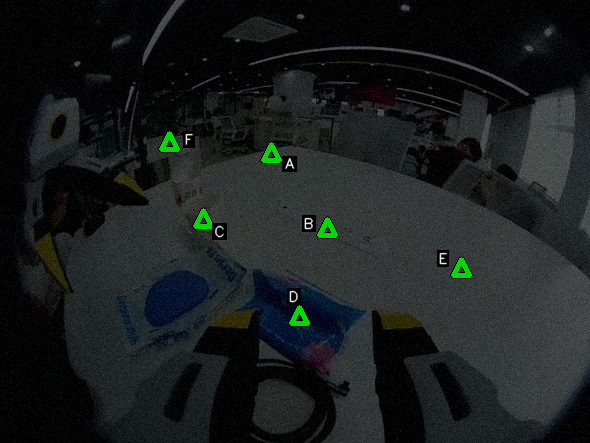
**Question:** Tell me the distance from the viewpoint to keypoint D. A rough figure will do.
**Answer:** Approximately 20 centimeters.

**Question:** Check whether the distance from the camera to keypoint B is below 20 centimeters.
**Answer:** No.

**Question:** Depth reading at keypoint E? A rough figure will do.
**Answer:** Approximately 32 centimeters.

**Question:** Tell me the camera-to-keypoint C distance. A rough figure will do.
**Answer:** Approximately 27 centimeters.

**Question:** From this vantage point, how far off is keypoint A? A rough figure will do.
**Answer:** Approximately 95 centimeters.

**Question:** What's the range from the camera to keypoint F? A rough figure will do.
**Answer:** Approximately 176 centimeters.

